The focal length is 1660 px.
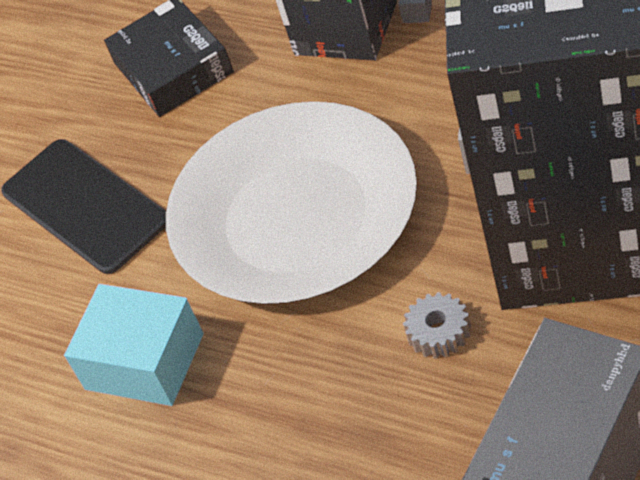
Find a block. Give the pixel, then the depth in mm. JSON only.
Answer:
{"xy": [415, 10], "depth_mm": 1337}

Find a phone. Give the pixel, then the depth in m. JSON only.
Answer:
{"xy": [85, 206], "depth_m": 1.292}

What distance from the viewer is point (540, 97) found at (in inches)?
38.78

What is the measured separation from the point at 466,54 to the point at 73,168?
1.468 ft

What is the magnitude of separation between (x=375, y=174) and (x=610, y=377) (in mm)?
309

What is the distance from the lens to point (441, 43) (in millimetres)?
1328

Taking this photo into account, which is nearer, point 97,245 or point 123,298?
point 123,298

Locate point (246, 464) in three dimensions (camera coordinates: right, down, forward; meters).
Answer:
(-0.050, 0.152, 1.126)

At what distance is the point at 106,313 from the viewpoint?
3.855ft

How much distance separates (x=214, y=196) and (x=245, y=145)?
1.94 inches

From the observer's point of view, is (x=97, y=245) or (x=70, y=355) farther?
(x=97, y=245)

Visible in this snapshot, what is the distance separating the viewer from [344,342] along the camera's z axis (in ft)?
3.838

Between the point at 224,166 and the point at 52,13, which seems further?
the point at 52,13

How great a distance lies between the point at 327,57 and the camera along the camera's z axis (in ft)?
4.412

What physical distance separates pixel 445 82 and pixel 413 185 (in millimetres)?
125

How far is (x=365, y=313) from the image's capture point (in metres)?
1.181

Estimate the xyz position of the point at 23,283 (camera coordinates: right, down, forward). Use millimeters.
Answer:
(-226, 33, 1269)

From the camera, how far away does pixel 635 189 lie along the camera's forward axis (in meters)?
1.049

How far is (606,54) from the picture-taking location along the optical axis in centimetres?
95.5
